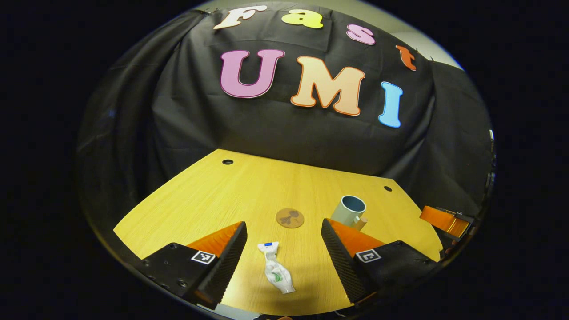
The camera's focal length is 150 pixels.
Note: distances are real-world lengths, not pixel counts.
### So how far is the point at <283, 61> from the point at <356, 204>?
68.0 cm

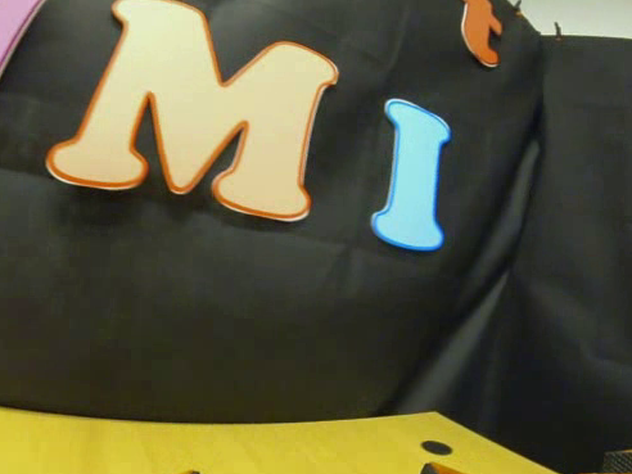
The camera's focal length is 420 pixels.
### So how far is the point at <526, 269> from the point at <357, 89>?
57.3 cm

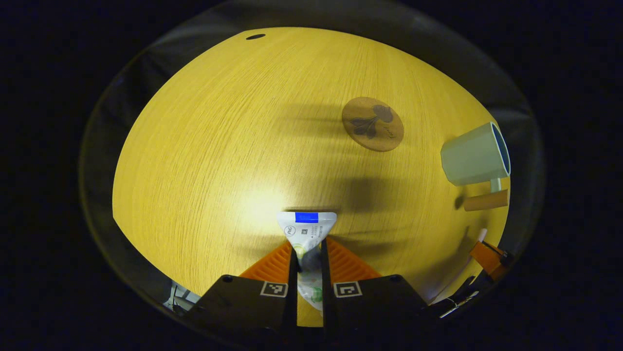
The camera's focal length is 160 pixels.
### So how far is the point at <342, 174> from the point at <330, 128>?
5.8 cm

